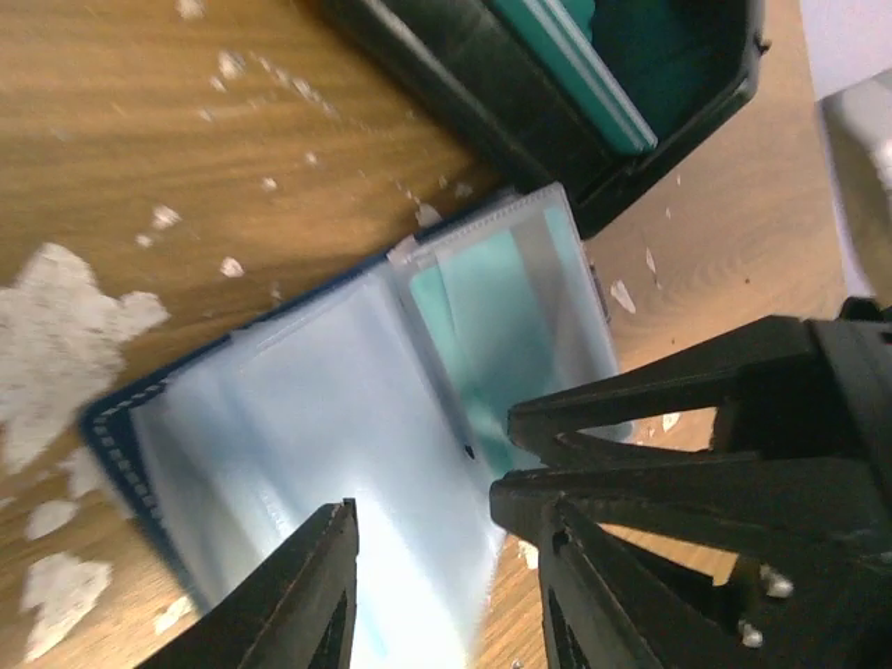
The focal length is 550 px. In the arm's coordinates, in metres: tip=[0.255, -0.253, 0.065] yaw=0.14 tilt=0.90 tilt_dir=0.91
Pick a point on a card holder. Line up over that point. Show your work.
Card holder: pixel (324, 403)
Where the gripper would land: (315, 504)
Error right in the image: about 0.001 m
Error up in the image: about 0.024 m
Image right, in the arm's axes = (cos(yaw), sin(yaw)) = (cos(0.14), sin(0.14)) = (0.990, 0.140)
Image up, in the arm's axes = (-sin(yaw), cos(yaw)) = (-0.140, 0.990)
Move = error right * image right + error up * image up = 0.001 * (0.990, 0.140) + 0.024 * (-0.140, 0.990) = (-0.002, 0.024) m
New position = tip + move = (0.255, -0.253) + (-0.002, 0.024) = (0.253, -0.229) m
Distance to move = sqrt((-0.002)^2 + 0.024^2) = 0.024 m
Lined up before moving (within 0.02 m)? 0.024 >= 0.02, so no
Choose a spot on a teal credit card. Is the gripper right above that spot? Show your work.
Teal credit card: pixel (552, 27)
Where the gripper would land: (315, 504)
Error right in the image: about 0.035 m
Error up in the image: about 0.115 m
Image right, in the arm's axes = (cos(yaw), sin(yaw)) = (cos(0.14), sin(0.14)) = (0.990, 0.140)
Image up, in the arm's axes = (-sin(yaw), cos(yaw)) = (-0.140, 0.990)
Move = error right * image right + error up * image up = 0.035 * (0.990, 0.140) + 0.115 * (-0.140, 0.990) = (0.019, 0.119) m
New position = tip + move = (0.255, -0.253) + (0.019, 0.119) = (0.274, -0.134) m
Distance to move = sqrt(0.019^2 + 0.119^2) = 0.121 m
Lined up (within 0.02 m)? 0.121 >= 0.02, so no
